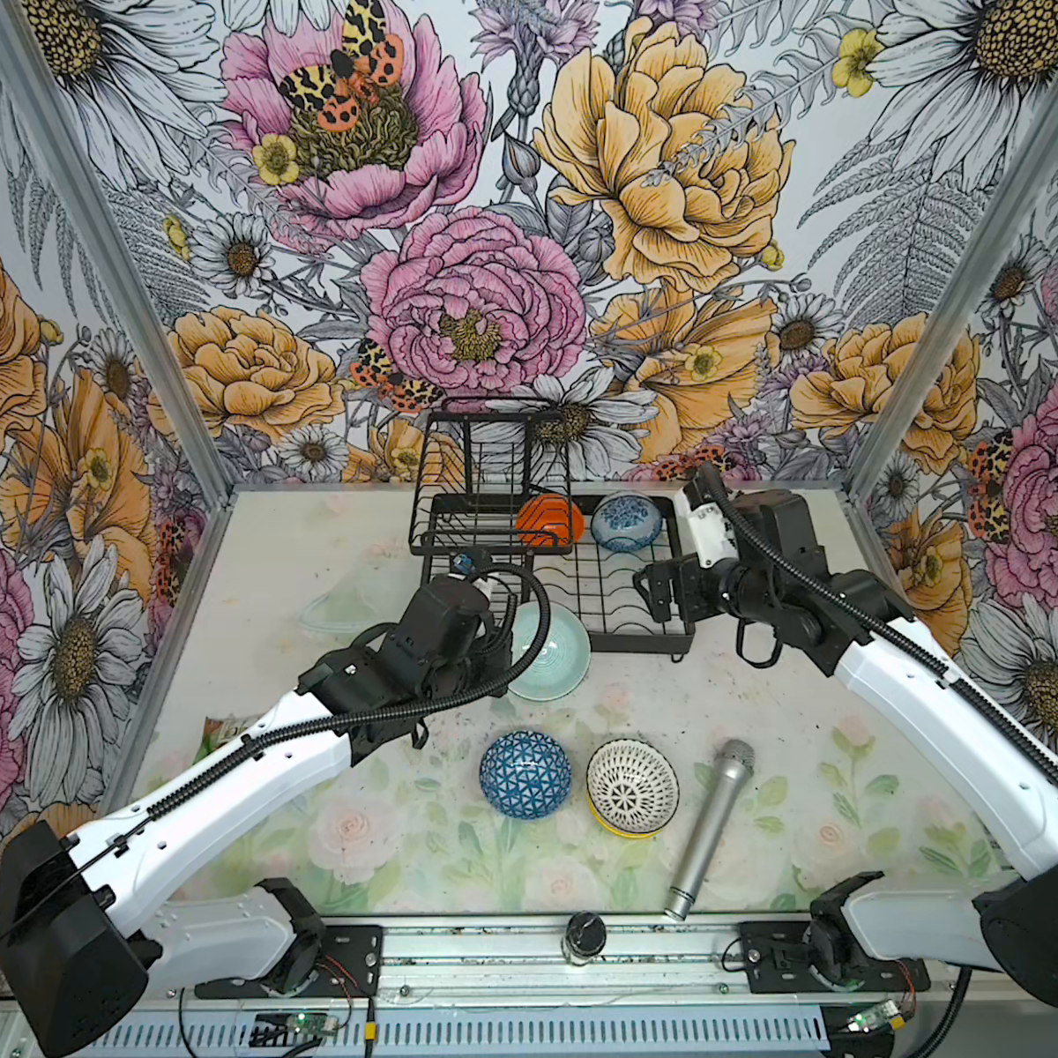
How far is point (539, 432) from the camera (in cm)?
118.7
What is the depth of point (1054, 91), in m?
0.787
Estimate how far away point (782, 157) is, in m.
0.855
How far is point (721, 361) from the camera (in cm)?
108.5
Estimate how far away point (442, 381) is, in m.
1.108
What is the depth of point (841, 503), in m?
1.242
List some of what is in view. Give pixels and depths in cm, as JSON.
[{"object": "blue floral ceramic bowl", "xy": [628, 522], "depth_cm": 115.4}, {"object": "white patterned yellow bowl", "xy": [632, 786], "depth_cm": 85.1}, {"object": "black knob on rail", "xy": [585, 933], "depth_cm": 68.6}, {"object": "silver microphone", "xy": [735, 759], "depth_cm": 86.3}]
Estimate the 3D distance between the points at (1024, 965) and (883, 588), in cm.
26.6
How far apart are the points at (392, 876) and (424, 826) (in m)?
0.068
